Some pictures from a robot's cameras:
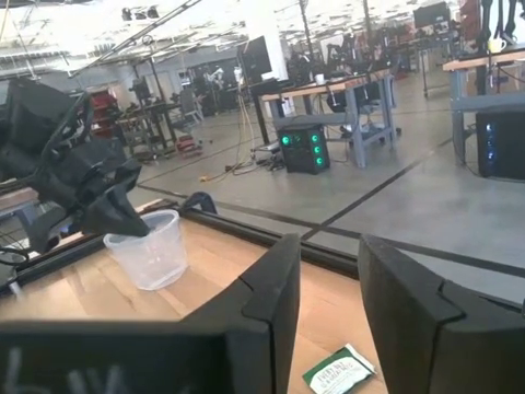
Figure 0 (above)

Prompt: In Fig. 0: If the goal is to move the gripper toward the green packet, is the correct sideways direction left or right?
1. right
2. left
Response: 1

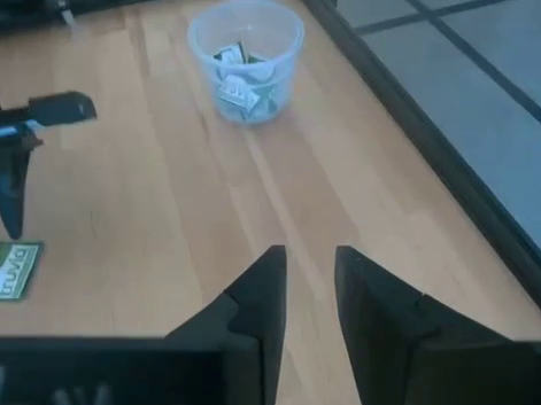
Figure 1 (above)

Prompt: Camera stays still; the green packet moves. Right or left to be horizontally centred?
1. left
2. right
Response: 2

